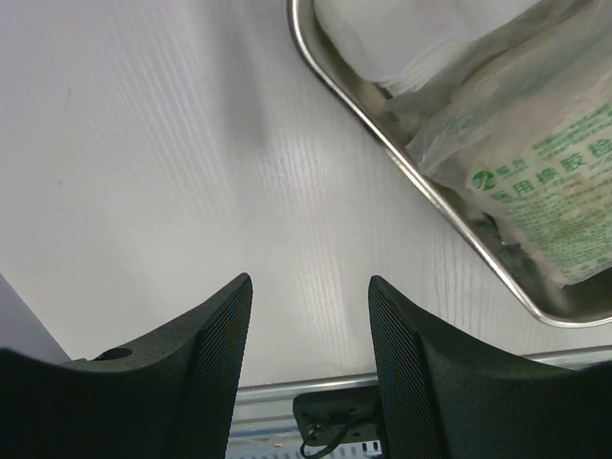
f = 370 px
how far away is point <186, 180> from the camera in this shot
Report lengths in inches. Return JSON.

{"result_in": 8.0}

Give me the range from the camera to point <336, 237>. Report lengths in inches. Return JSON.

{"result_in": 8.9}

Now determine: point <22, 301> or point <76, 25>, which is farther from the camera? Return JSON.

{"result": "point <22, 301>"}

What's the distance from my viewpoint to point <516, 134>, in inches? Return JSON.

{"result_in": 5.4}

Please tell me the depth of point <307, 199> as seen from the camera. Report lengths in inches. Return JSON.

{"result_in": 8.3}

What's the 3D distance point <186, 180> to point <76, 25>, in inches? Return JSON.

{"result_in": 3.3}

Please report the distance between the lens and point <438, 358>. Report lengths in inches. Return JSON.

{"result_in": 2.8}

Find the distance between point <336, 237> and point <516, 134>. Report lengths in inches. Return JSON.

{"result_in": 4.5}

